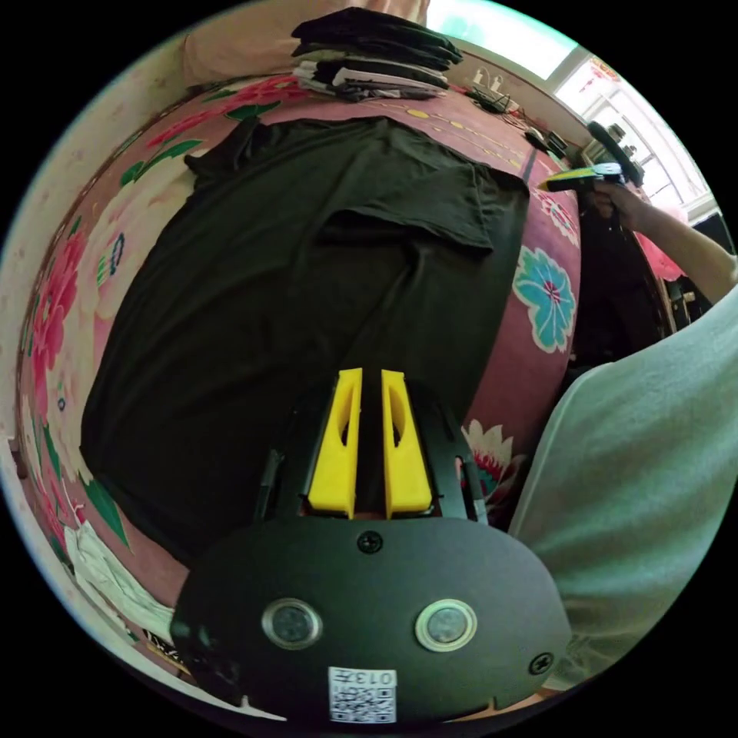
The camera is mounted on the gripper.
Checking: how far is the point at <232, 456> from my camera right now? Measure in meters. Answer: 0.158
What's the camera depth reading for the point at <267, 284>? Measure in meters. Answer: 0.172
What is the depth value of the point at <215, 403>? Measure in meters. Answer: 0.159
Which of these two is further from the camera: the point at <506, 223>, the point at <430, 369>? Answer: point at <506, 223>
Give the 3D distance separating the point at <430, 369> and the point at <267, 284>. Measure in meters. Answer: 0.166
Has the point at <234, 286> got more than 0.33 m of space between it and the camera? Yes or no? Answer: no
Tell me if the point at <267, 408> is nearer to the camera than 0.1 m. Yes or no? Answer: no
